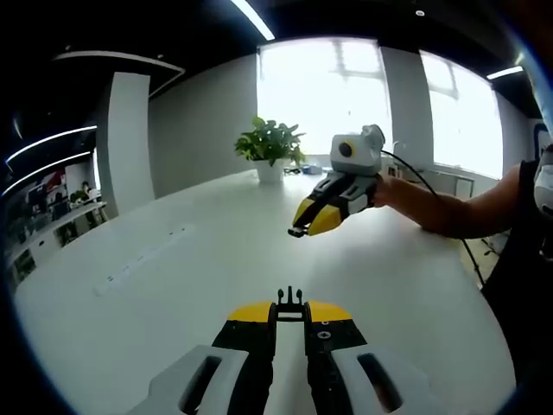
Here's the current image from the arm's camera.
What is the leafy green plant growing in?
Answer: A white pot
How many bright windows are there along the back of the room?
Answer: Two
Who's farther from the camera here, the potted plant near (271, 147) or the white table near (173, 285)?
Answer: the potted plant
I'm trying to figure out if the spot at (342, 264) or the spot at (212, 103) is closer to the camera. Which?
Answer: the spot at (342, 264)
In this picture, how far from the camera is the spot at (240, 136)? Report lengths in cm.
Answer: 231 cm
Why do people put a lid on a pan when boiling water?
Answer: A lid traps heat and steam, so the water boils sooner and uses less energy.
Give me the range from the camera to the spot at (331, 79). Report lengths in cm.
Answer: 182 cm
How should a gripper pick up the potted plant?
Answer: Grip the pot firmly by its sides and keep it upright, without squeezing the leaves.
